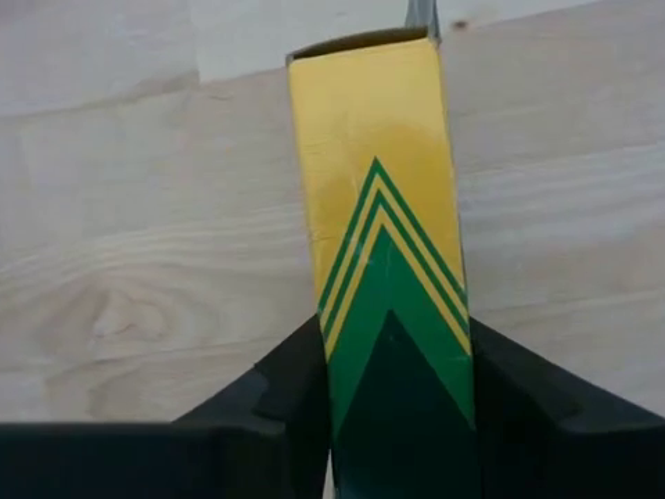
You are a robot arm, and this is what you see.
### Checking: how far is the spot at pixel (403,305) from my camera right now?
7.8 cm

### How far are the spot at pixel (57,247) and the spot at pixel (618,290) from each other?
19.9 cm

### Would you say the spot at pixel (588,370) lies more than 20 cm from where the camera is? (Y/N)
N

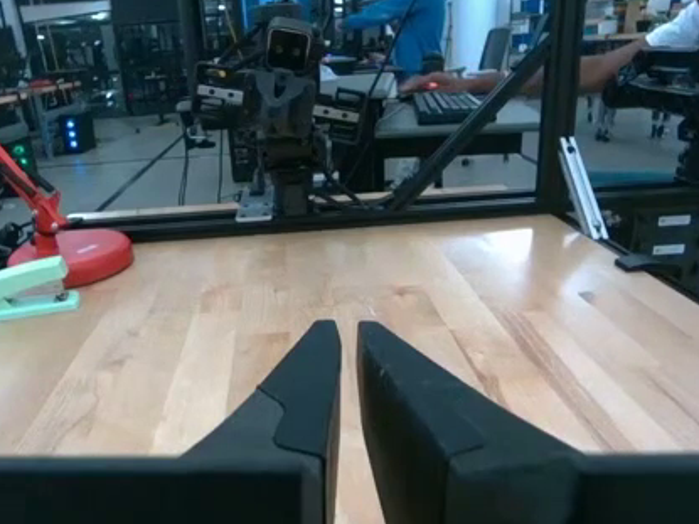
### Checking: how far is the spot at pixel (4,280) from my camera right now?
52.4 cm

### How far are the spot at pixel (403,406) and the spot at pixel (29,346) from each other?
51.3 cm

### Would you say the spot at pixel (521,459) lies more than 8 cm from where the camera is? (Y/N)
N

